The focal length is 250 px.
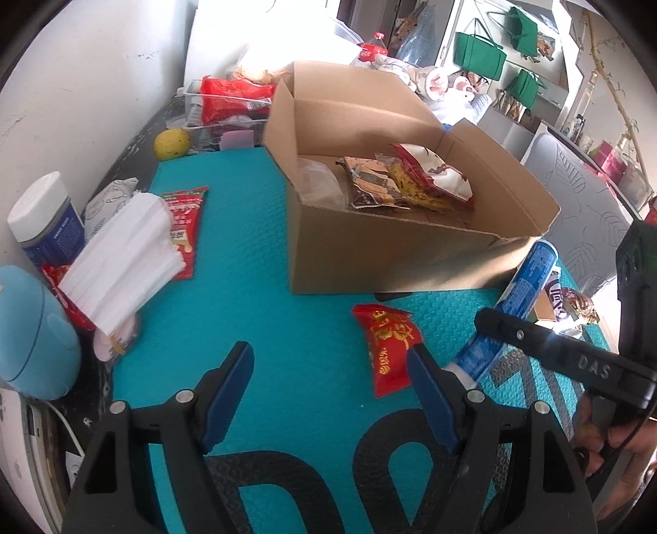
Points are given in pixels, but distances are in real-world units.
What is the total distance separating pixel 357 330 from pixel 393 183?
180 millimetres

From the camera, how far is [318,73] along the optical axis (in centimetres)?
32.4

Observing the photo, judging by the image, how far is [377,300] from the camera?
20.6 centimetres

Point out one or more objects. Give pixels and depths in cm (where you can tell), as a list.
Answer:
- open cardboard box (390, 255): 16.4 cm
- pale blue rounded container (35, 333)
- red snack packet (186, 229): 20.8 cm
- teal mat (255, 255): 21.3 cm
- white-capped blue jar (42, 217)

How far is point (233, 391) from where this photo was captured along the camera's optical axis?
84mm

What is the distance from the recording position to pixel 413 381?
101 millimetres

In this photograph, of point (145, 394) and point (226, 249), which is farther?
point (226, 249)

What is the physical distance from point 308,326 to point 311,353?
0.021 meters

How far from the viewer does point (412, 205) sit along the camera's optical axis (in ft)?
0.897

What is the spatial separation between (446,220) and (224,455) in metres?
0.329

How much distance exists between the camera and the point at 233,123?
31.1 centimetres

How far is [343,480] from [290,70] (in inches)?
23.07

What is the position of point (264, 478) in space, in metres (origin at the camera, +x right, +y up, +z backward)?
(-0.038, -0.122, -0.114)

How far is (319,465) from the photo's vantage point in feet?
0.409

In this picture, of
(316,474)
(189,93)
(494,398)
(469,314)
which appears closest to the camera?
(316,474)

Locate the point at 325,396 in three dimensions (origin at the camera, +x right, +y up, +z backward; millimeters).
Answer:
(-1, -78, -154)

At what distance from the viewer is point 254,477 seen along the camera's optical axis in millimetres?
113

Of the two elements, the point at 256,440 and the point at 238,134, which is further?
the point at 238,134
